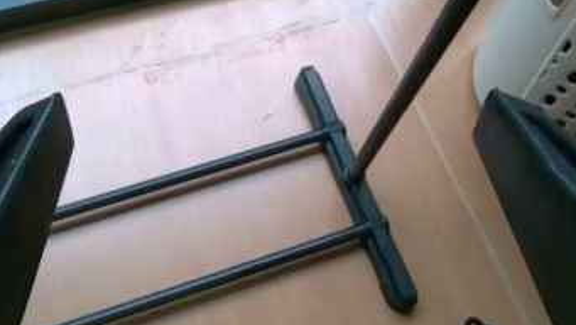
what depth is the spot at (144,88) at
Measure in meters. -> 0.306 m
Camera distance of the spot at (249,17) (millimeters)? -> 332 mm
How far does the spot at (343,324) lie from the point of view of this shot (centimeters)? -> 27.8 cm
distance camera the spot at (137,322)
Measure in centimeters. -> 26.3 cm
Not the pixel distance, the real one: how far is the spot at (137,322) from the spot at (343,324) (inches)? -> 4.0 in
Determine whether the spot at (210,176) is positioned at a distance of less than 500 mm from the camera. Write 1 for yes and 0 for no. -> 1
